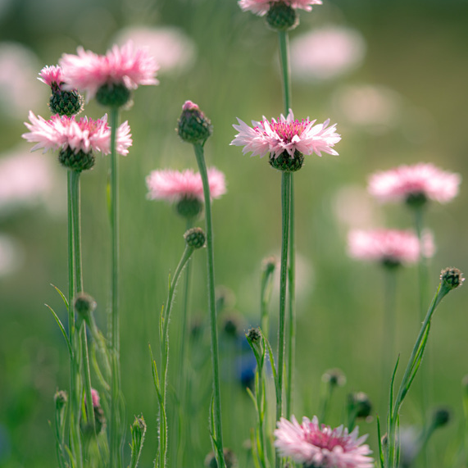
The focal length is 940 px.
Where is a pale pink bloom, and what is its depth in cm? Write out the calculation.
Position in the image: (286, 137)
Edges: (235, 135), (339, 138)
Size in pixels = sqrt((339 - 235)^2 + (138 - 135)^2) = 104 px
True size: about 4.1 cm
Depth = focal length * true size / size in pixels = 940 * 4.1 / 104 = 37.1 cm
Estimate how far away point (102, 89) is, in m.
0.361
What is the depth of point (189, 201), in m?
0.443
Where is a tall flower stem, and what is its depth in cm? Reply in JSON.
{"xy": [114, 308], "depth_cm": 38.5}
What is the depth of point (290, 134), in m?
0.372
